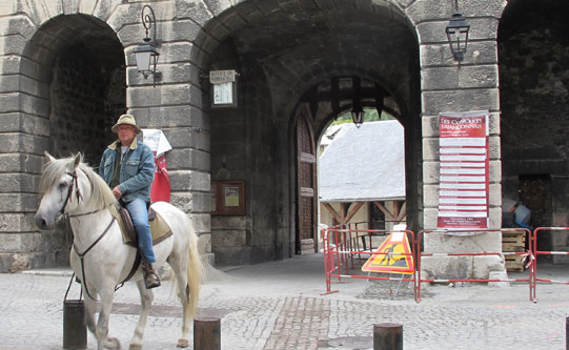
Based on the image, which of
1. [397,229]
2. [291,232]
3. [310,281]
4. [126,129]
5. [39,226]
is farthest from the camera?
[291,232]

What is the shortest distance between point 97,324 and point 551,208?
10.8 m

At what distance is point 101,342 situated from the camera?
5.06m

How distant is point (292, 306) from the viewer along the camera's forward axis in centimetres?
835

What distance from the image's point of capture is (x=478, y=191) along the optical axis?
369 inches

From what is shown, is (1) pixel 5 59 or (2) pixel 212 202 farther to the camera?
(2) pixel 212 202

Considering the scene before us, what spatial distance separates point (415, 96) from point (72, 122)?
7.16m

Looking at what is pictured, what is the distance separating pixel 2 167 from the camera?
1127cm

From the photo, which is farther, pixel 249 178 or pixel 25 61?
pixel 249 178

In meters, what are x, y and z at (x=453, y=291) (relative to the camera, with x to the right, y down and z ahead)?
(2.27, 1.56, 9.04)

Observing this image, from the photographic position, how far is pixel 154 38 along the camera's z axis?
10.7 meters

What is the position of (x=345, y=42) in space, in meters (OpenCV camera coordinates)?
(1.29, -2.81, 14.28)

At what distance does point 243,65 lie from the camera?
14.3m

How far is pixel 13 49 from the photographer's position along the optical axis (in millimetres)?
11366

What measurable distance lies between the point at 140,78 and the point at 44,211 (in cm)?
633

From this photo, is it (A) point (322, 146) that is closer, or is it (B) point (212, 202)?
(B) point (212, 202)

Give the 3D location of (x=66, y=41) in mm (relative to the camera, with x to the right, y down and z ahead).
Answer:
(-3889, -2386, 11986)

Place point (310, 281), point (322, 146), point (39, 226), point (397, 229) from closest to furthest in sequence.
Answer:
point (39, 226), point (397, 229), point (310, 281), point (322, 146)

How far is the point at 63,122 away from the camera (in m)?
12.7

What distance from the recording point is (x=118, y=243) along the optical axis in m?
5.32

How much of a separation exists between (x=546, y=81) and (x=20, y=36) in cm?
996

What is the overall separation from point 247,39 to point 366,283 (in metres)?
5.66

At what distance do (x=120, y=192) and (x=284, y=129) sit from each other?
1094 cm
